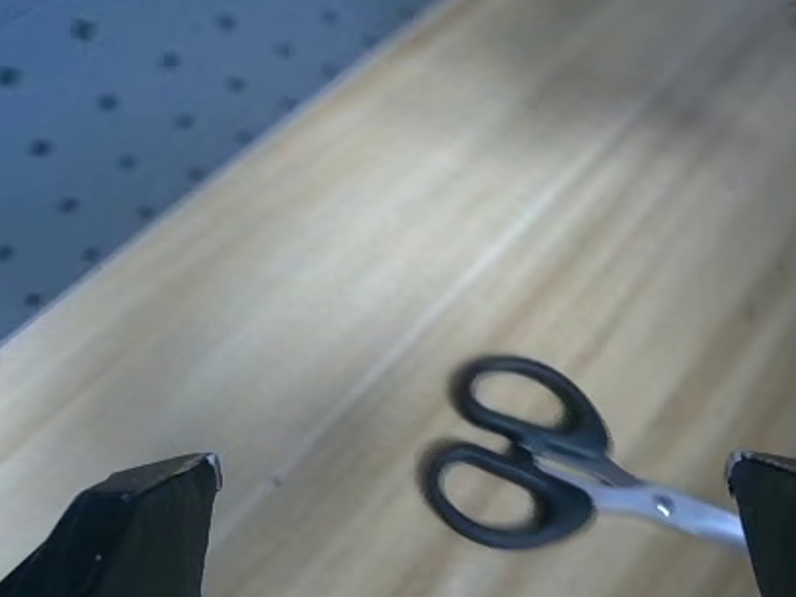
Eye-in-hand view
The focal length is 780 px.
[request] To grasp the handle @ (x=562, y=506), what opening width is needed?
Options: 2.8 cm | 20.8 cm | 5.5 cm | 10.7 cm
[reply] 2.8 cm
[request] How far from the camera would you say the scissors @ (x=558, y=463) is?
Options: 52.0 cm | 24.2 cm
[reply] 24.2 cm
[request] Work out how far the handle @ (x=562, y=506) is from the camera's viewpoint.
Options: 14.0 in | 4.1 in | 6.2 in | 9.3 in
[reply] 9.3 in
